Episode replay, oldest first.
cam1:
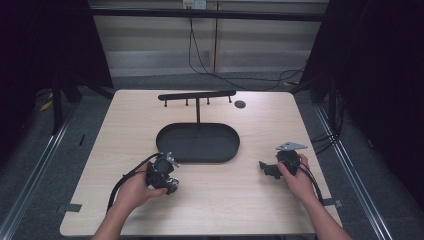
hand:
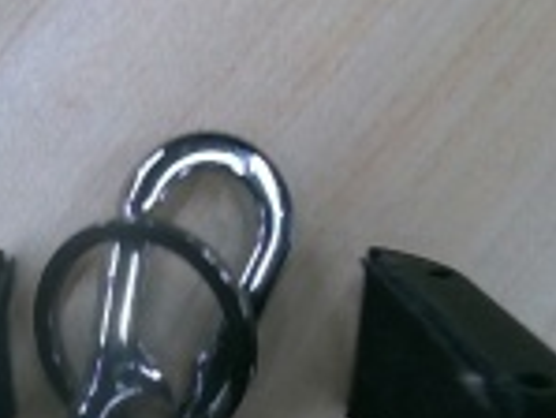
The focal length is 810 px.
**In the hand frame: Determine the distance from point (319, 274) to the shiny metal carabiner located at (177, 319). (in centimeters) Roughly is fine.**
Roughly 2cm in a straight line.

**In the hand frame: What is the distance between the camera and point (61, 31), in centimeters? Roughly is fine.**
11cm or so.

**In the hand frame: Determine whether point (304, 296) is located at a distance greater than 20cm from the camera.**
no

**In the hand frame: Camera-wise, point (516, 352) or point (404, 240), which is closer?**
That's point (516, 352).

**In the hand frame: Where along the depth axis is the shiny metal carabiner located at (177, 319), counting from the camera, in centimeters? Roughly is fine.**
The shiny metal carabiner located at (177, 319) sits about 11cm away.

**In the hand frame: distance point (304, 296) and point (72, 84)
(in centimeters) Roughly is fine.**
Close to 4cm.

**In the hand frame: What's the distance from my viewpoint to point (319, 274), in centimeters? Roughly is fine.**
Close to 12cm.

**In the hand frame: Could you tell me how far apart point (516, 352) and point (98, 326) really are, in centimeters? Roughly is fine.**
It's about 5cm.

